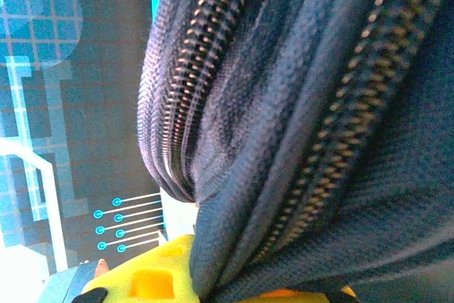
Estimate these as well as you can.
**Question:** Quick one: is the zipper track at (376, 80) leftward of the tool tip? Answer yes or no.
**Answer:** No

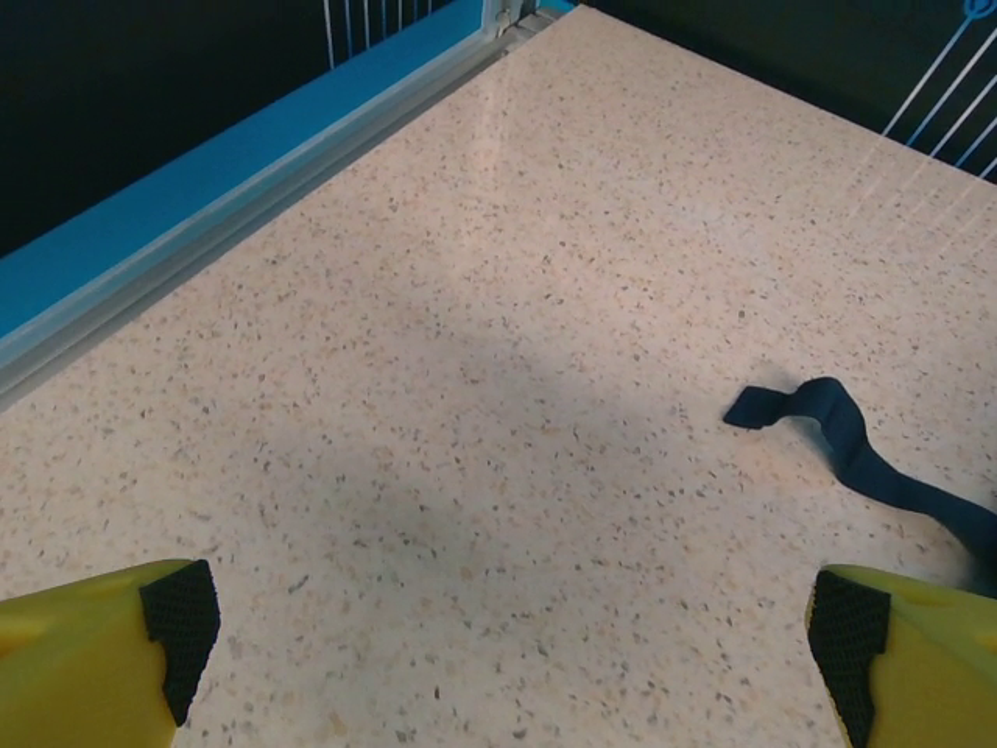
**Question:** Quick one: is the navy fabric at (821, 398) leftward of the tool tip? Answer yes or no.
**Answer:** No

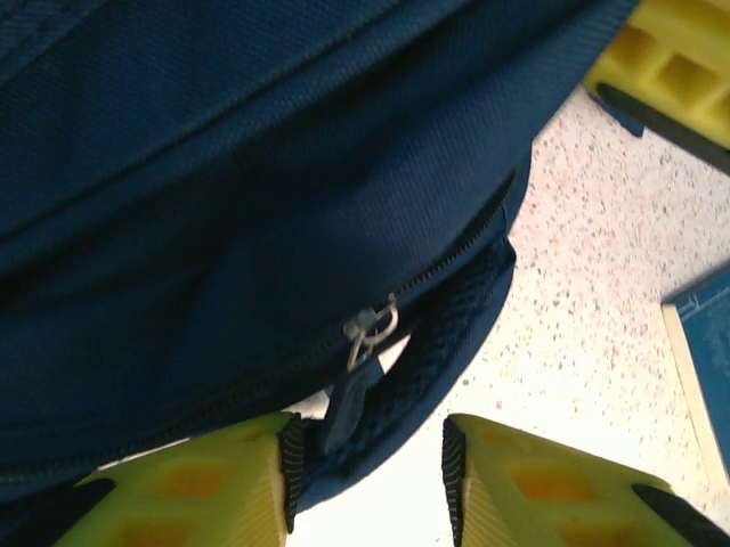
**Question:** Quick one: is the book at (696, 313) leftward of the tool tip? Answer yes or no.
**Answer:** No

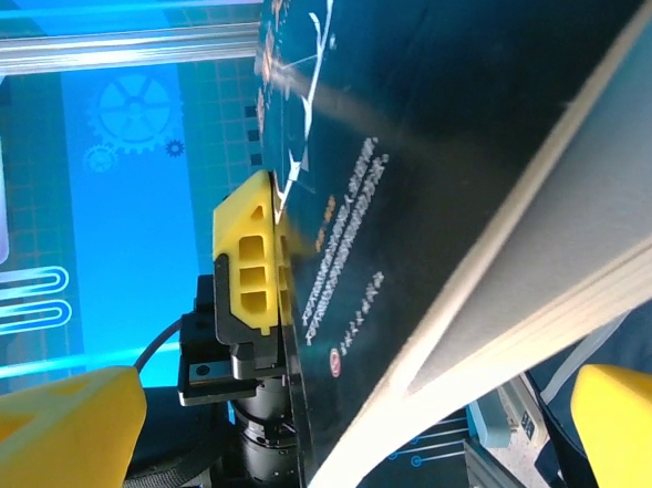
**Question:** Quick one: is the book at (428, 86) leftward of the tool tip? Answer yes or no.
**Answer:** No

